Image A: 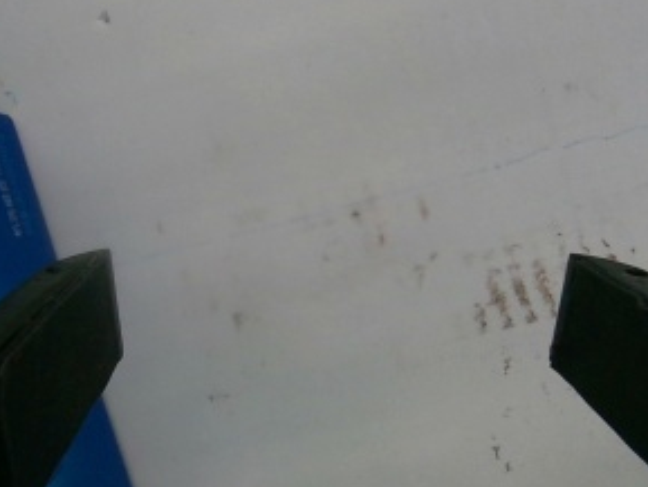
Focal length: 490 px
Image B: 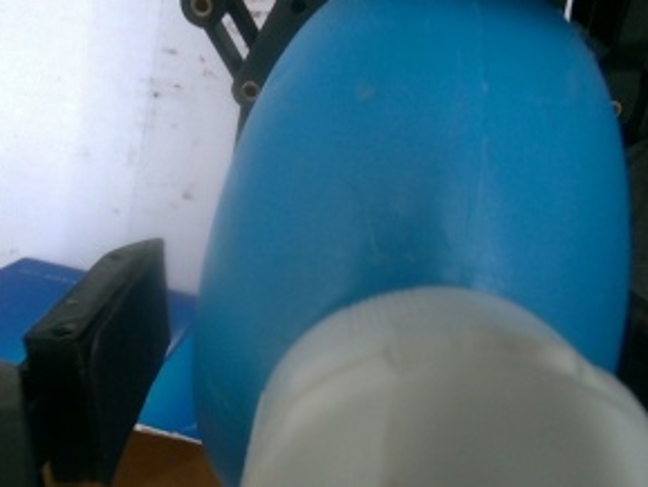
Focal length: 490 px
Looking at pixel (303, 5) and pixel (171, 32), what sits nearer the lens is pixel (303, 5).
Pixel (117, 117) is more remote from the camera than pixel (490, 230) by 11.0 inches.
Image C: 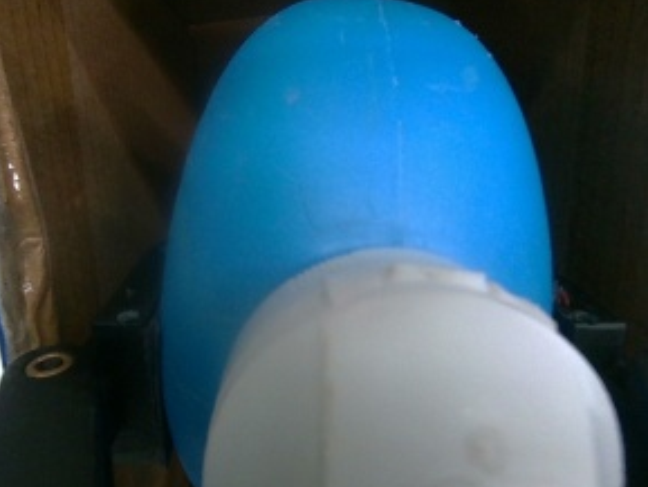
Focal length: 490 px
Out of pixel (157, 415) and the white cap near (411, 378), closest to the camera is the white cap near (411, 378).
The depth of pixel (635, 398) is 3.1 inches.
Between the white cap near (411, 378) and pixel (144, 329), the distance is 1.9 inches.
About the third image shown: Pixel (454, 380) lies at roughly 2.3 inches from the camera.
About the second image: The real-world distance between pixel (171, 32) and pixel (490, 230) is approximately 12.9 inches.
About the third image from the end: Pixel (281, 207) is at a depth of 9.2 inches.
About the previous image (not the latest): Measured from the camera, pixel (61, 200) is 14.3 inches away.
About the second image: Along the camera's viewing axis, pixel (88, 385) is 2.6 inches out.
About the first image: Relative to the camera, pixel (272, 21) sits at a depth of 8.8 inches.
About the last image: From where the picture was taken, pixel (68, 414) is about 2.6 inches away.
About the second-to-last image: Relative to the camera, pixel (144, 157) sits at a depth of 14.0 inches.
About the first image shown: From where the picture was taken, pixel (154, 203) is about 9.1 inches away.
